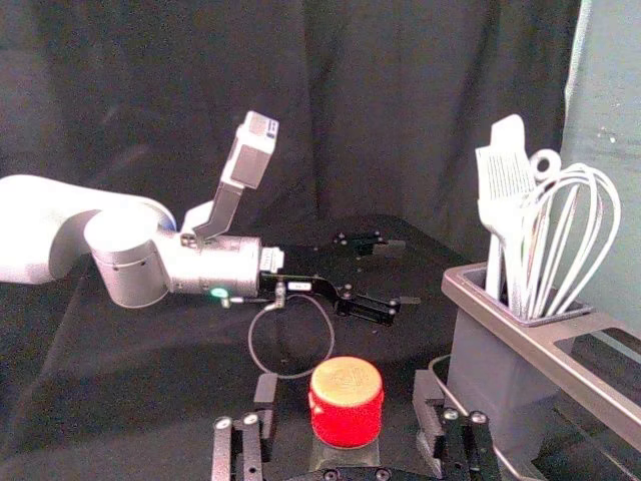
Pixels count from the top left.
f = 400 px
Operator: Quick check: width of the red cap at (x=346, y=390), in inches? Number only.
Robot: 1.1
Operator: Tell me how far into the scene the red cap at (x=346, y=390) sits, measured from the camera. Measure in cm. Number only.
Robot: 15.4
